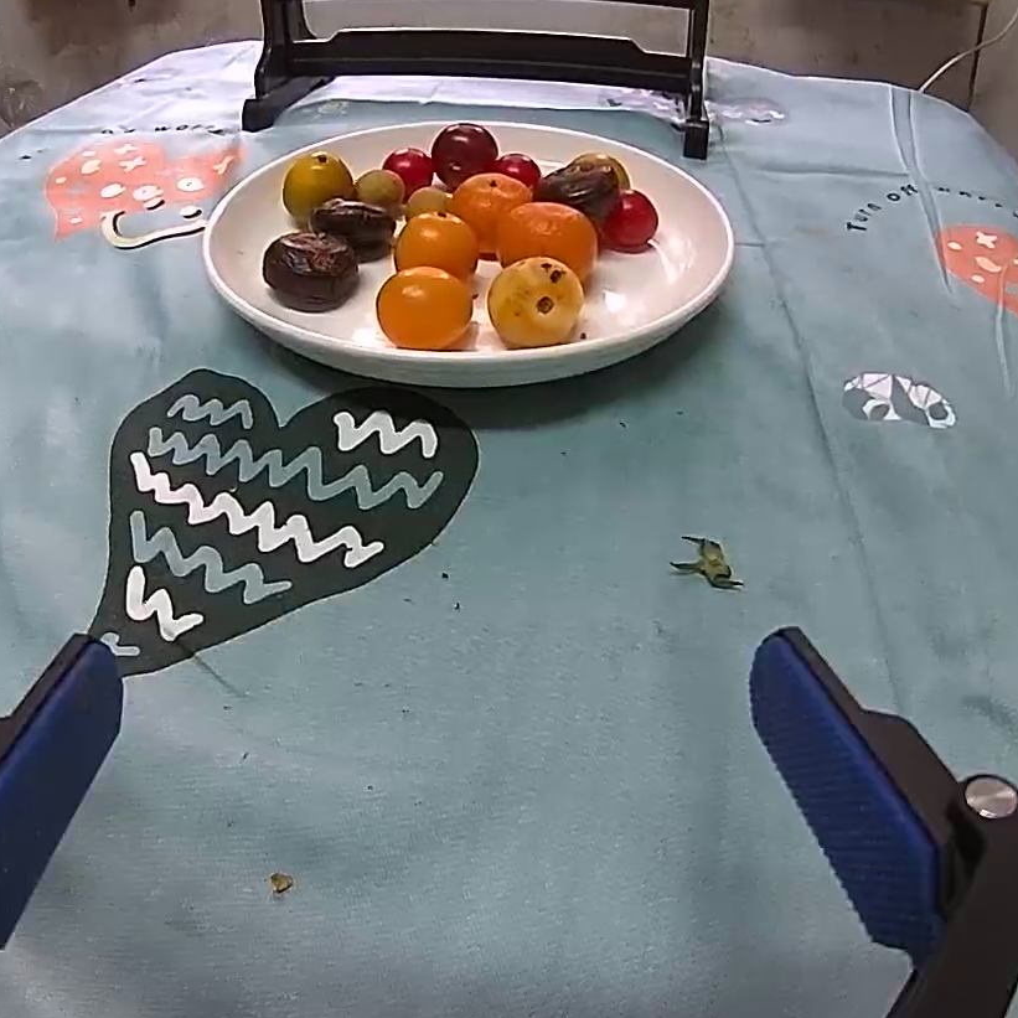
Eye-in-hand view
Input: which is nearer, the white oval plate or the yellow-orange round fruit seen at 420,304
Output: the yellow-orange round fruit
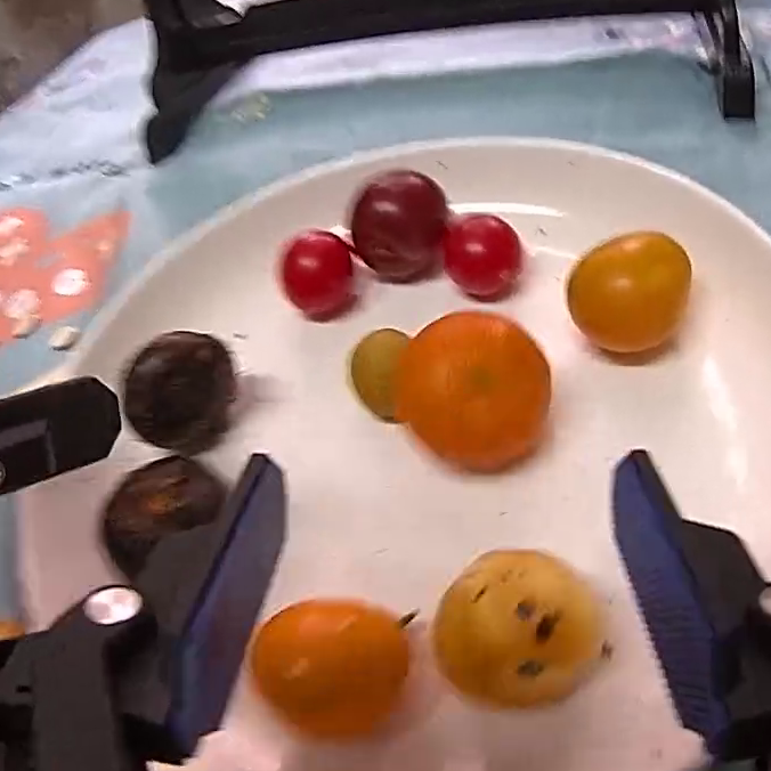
Input: which is nearer, the large orange seen at 472,375 or the speckled yellow fruit seen at 517,633
Output: the speckled yellow fruit
